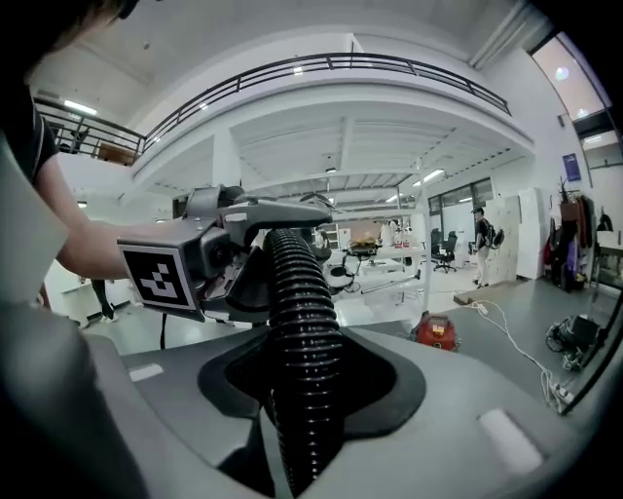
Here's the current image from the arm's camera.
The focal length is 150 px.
Question: I need the actual distance from the point at (196,172) to the point at (289,269), not the on-screen one. In metres, please. Just the number.
Answer: 3.63

Question: quick q: the point at (436,254) farther from cam than the point at (398,155)?
Answer: Yes.

Question: What's the as-the-crow-flies distance from the point at (311,215) to the point at (347,160), in metres? Just the number.
Answer: 3.14

Question: the point at (289,269) or the point at (347,160) nearer to camera
Answer: point at (289,269)

Question: If you stretched a string from the point at (398,155) straight to the point at (436,254), how long would it be, in metres? Just the number.
Answer: 3.27

